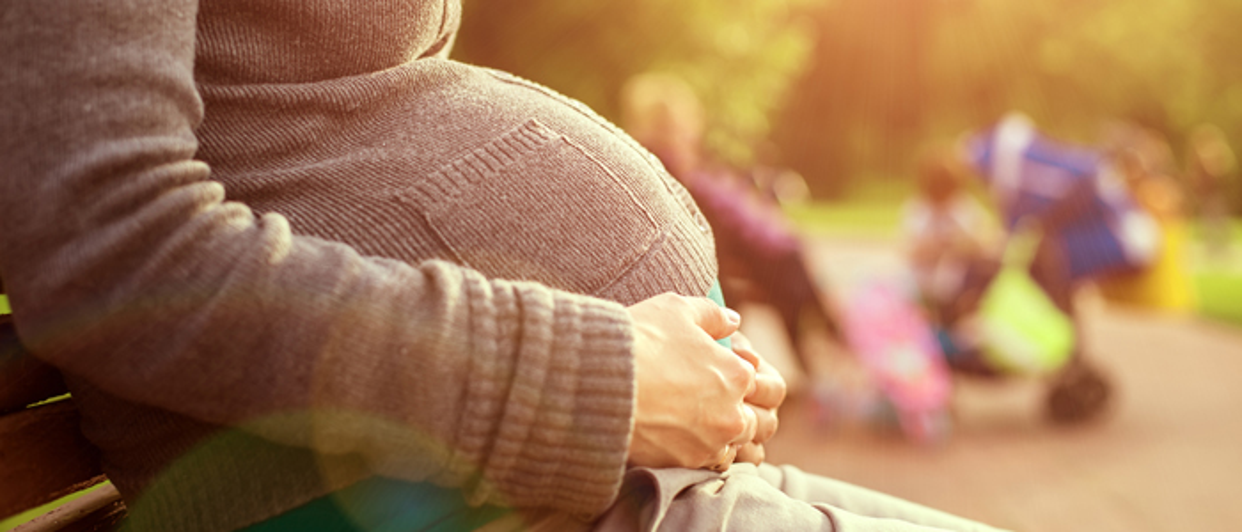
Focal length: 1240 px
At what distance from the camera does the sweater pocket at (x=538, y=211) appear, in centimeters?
64.6cm
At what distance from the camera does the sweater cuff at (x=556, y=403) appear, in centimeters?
60.0cm
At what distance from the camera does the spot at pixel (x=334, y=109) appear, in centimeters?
64.9cm
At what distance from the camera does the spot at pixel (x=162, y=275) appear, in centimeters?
58.1cm
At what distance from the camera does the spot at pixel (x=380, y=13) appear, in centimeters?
65.9cm
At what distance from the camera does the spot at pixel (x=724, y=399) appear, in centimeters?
63.9cm
